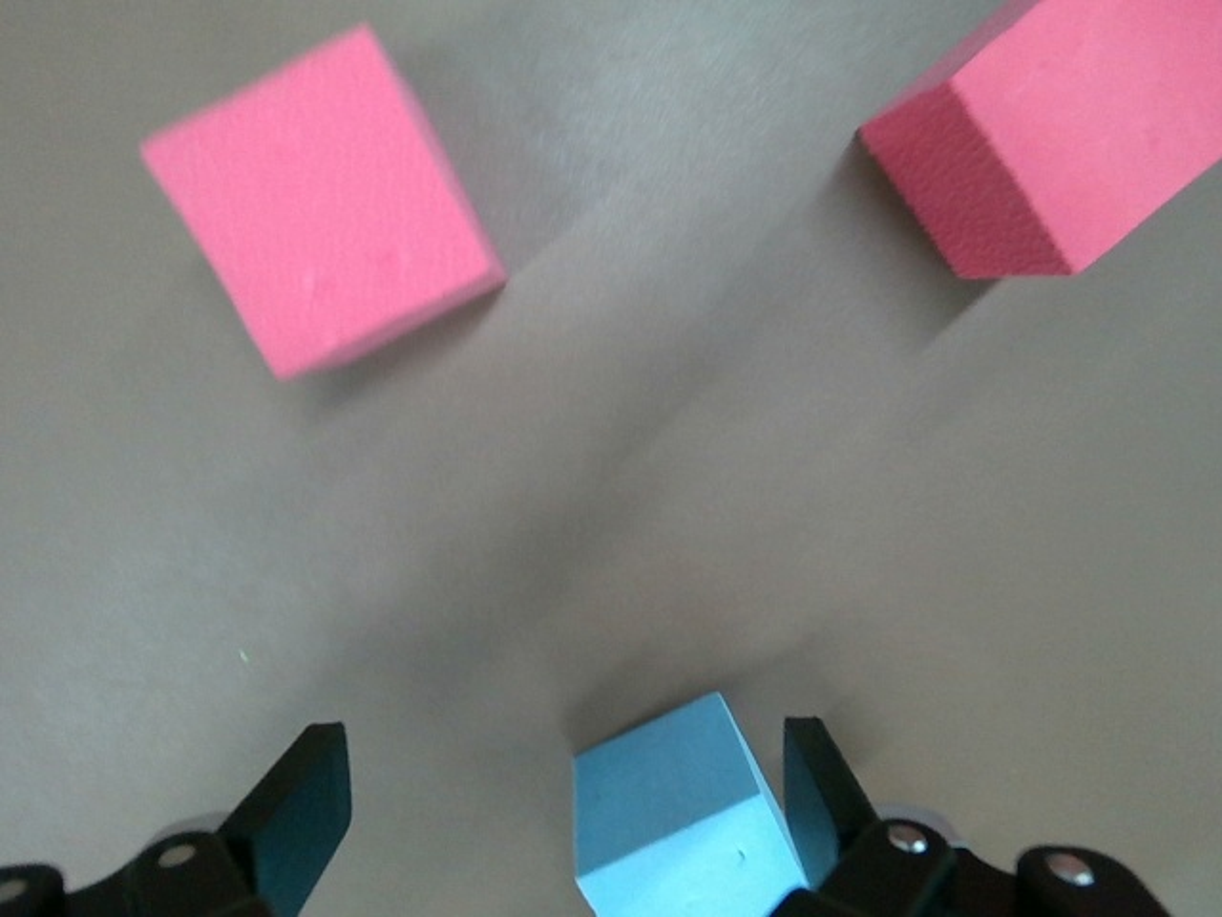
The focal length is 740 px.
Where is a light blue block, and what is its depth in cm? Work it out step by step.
Position in the image: (680, 831)
Edges: (576, 880), (769, 790)
Size in the image = sqrt((769 - 576)**2 + (880 - 790)**2) = 213 px
Actual size ~ 6.3 cm
Distance = focal length * actual size / size in the image = 740 * 6.3 / 213 = 21.9 cm
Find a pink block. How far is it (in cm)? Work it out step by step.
Position in the image: (312, 182)
Edges: (217, 269), (440, 149)
Size in the image = sqrt((440 - 217)**2 + (269 - 149)**2) = 253 px
Actual size ~ 6.0 cm
Distance = focal length * actual size / size in the image = 740 * 6.0 / 253 = 17.5 cm
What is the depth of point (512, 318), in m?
0.237
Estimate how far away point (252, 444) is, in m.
0.241
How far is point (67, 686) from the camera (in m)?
0.255
